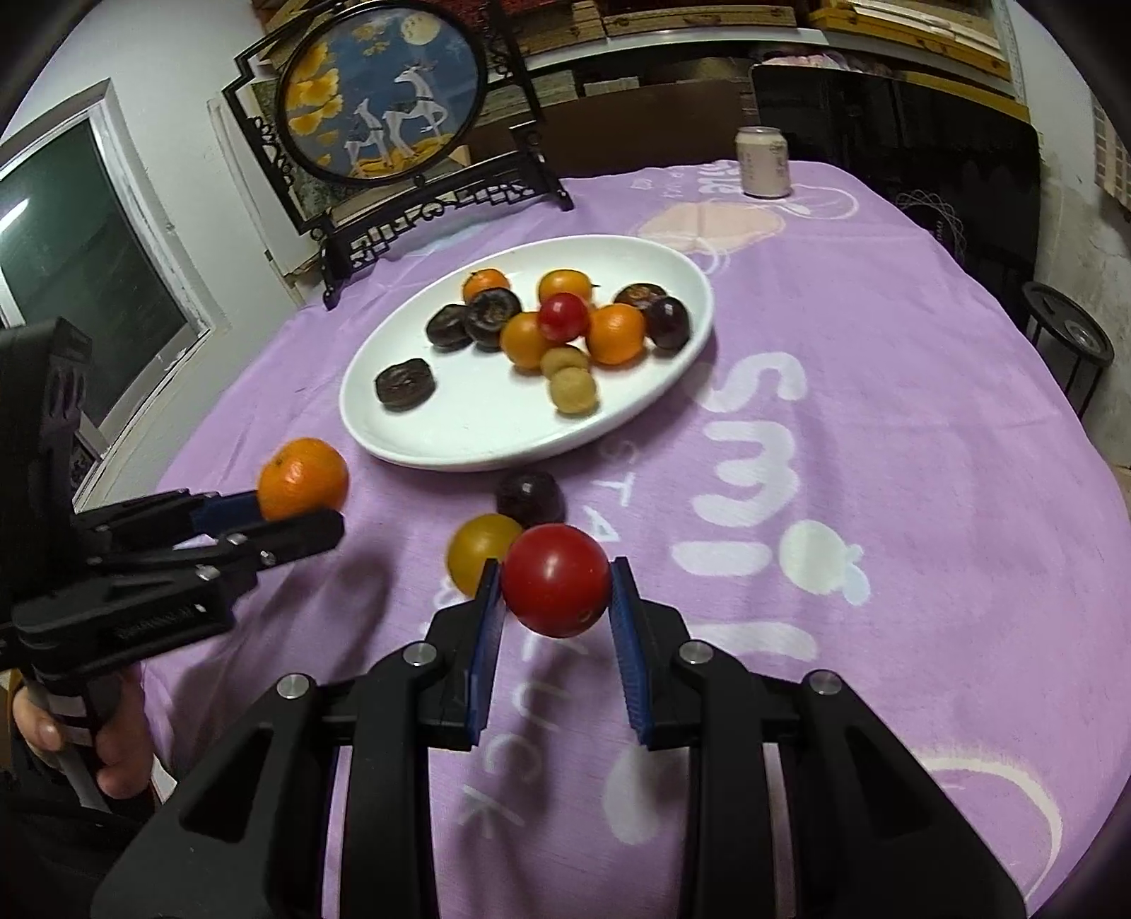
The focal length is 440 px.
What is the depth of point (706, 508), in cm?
18.1
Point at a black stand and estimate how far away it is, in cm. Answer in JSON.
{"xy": [396, 142], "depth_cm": 46.1}
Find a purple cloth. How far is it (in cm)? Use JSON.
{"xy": [884, 425], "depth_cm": 17.4}
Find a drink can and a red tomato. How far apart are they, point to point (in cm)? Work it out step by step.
Drink can: at (762, 161), depth ≈ 37.9 cm
Red tomato: at (557, 580), depth ≈ 10.5 cm
Difference across the image ≈ 45.1 cm
Depth difference = 37.9 - 10.5 = 27.4 cm
Total distance = √(difference across the image² + depth difference²) = √(45.1² + 27.4²) = 52.8 cm
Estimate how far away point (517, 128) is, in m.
0.484
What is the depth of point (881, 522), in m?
0.145
